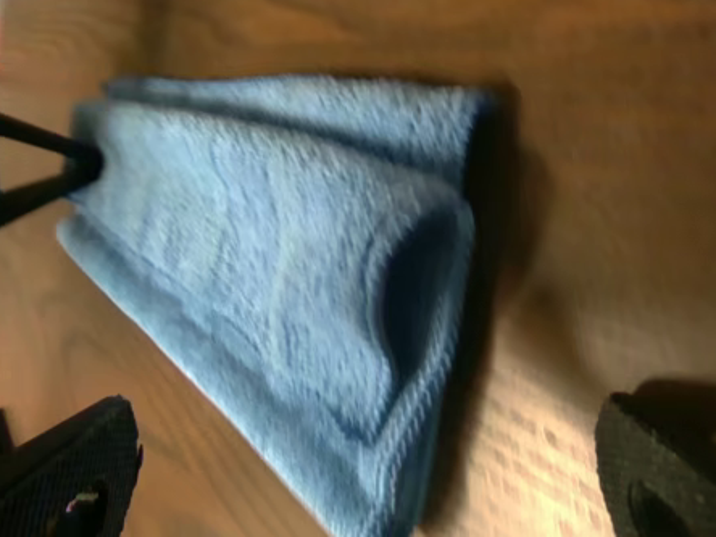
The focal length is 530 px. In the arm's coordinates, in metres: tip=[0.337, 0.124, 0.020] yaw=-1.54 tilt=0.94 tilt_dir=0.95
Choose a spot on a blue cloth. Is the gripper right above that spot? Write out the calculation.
Blue cloth: at (266, 229)
Going straight down, the gripper lands at: (453, 412)
Error right in the image ≈ -0.064 m
Error up in the image ≈ 0.044 m
Image right, in the arm's axes = (cos(yaw), sin(yaw)) = (cos(-1.54), sin(-1.54)) = (0.031, -1.000)
Image up, in the arm's axes = (-sin(yaw), cos(yaw)) = (1.000, 0.031)
Move = error right × image right + error up × image up = -0.064 × (0.031, -1.000) + 0.044 × (1.000, 0.031) = (0.042, 0.065) m
Goal = tip + move = (0.337, 0.124) + (0.042, 0.065) = (0.379, 0.189) m
Distance to move = √(0.042² + 0.065²) = 0.077 m
Lined up (within 0.02 m)? 0.077 ≥ 0.02, so no
